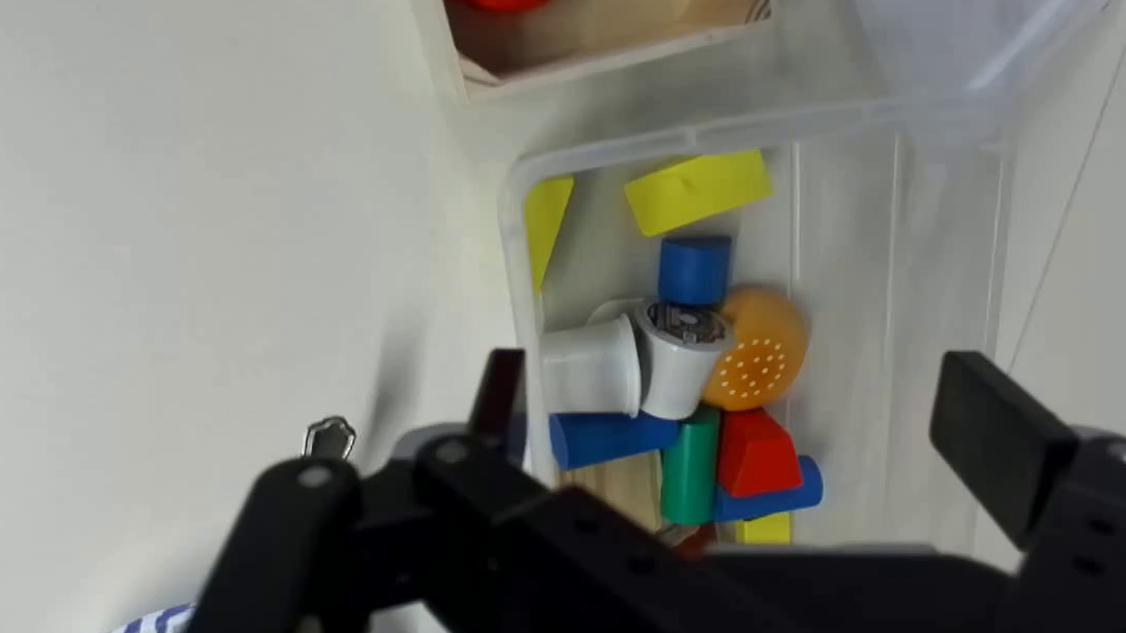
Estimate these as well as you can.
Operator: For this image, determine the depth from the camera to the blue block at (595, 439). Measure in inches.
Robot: 15 in
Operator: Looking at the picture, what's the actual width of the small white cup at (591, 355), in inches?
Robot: 2 in
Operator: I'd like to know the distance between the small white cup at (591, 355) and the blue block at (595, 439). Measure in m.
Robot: 0.05 m
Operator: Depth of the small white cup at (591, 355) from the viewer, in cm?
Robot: 36 cm
